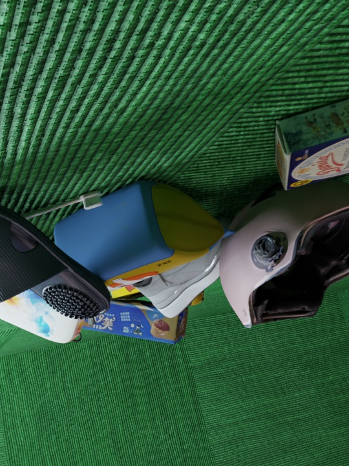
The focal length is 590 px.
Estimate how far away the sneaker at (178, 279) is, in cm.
102.8
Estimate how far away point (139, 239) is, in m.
0.74
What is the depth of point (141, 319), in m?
1.23
